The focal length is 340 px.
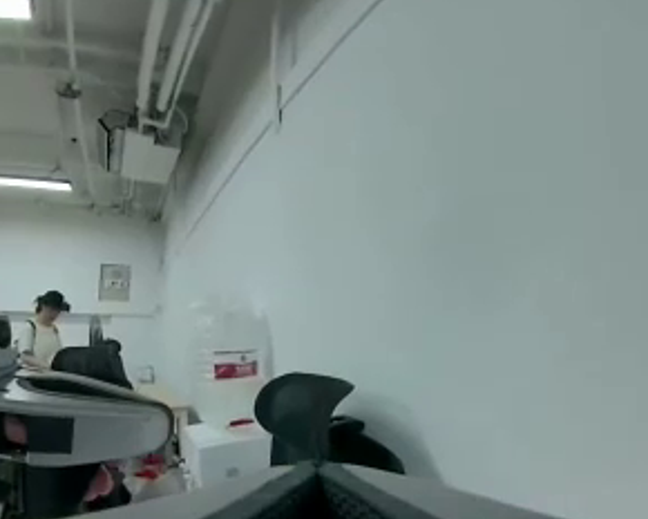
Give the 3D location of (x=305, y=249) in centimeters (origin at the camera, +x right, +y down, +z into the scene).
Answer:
(-6.4, -3.5, 114.8)

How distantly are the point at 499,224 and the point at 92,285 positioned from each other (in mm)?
5857

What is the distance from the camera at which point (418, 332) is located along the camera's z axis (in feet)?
2.230

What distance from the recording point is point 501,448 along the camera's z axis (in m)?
0.475

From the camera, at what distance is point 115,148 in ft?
10.029

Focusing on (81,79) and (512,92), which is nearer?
(512,92)

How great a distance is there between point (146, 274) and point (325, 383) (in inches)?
214.96

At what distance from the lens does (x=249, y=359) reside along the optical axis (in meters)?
1.269

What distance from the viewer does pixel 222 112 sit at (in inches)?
98.23

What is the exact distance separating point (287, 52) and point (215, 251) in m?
1.291

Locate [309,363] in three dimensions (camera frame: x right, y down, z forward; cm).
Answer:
(-4.7, 33.3, 104.6)

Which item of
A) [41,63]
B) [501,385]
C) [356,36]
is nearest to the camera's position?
[501,385]

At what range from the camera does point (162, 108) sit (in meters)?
2.325

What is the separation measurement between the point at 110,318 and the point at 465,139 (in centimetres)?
577.1

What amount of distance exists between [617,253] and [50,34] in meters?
3.706

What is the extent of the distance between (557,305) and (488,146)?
0.309 m

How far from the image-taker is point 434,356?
635 millimetres

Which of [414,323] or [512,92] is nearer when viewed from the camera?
[512,92]

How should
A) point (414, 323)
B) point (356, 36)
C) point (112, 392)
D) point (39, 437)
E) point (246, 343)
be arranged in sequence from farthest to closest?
1. point (246, 343)
2. point (356, 36)
3. point (414, 323)
4. point (112, 392)
5. point (39, 437)

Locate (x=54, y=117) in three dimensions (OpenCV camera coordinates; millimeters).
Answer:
(-3041, -1715, 3168)

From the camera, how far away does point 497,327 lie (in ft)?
1.733

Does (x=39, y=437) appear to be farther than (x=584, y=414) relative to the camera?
No

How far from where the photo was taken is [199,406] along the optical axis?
123.9 centimetres
